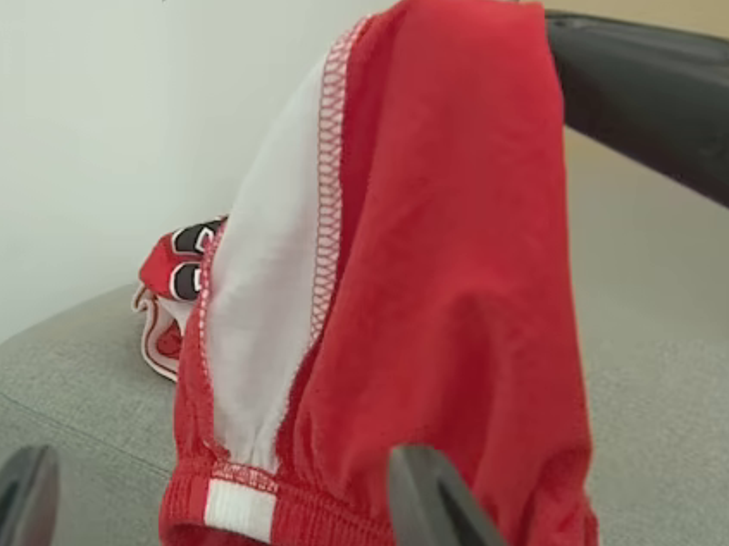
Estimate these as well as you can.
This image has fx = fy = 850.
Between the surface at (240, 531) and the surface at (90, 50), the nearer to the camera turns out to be the surface at (240, 531).
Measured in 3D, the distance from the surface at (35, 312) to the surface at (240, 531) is 62 cm.
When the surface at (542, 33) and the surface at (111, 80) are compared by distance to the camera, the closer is the surface at (542, 33).
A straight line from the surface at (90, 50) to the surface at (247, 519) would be 66 cm long.
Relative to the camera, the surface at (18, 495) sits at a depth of 9 cm.
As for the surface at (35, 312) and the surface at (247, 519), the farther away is the surface at (35, 312).
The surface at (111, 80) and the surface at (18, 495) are 76 cm apart.
